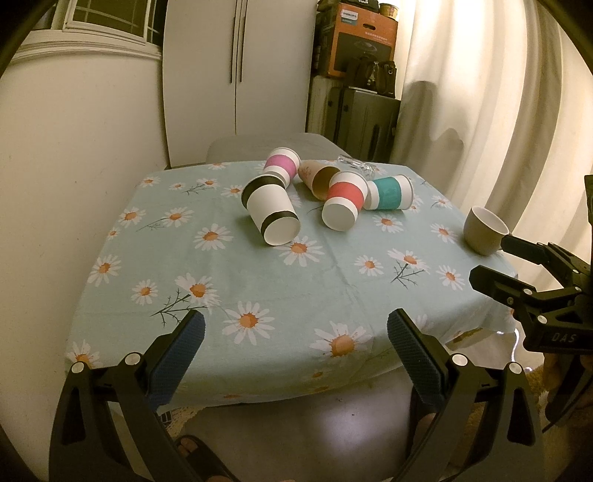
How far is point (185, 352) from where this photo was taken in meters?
0.085

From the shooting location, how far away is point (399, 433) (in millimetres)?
428

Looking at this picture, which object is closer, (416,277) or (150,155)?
(416,277)

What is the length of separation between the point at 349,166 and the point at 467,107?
0.885 m

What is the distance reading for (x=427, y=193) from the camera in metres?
0.529

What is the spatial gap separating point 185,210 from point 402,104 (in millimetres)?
1217

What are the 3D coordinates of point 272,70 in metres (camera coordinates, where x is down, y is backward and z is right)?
(-1.165, -1.160, -0.165)

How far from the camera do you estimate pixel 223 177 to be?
1.580ft

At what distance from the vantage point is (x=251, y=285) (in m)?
0.269

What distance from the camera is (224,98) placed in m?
1.216

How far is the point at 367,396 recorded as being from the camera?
1.696 feet

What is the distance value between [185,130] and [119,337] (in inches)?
60.21

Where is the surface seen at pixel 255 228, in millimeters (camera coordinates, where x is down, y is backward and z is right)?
(-30, -350, -65)

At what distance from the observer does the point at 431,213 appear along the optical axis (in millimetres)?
449

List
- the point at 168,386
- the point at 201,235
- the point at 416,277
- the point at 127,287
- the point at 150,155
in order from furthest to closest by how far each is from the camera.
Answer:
the point at 150,155
the point at 201,235
the point at 416,277
the point at 127,287
the point at 168,386

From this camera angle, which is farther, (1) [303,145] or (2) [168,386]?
(1) [303,145]

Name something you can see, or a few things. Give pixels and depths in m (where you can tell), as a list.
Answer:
- teal-banded cup (388, 193): 0.388 m
- beige mug (484, 230): 0.319 m
- curtain (481, 92)
- clear glass (355, 165)
- pink-banded cup (281, 162): 0.418 m
- red-banded cup (345, 206): 0.328 m

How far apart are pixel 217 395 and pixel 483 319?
446mm
